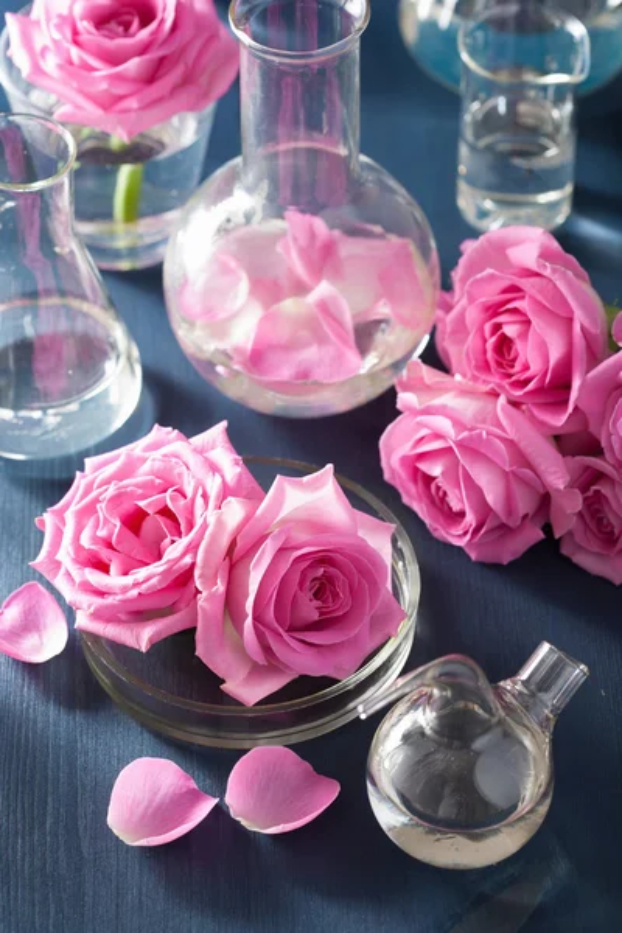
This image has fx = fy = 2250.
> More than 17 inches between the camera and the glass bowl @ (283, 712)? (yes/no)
yes
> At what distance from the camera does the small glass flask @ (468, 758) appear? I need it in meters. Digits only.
0.624
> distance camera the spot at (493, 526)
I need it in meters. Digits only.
0.703
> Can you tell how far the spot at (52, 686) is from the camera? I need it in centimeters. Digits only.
68.0
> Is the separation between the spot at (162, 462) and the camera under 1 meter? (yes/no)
yes
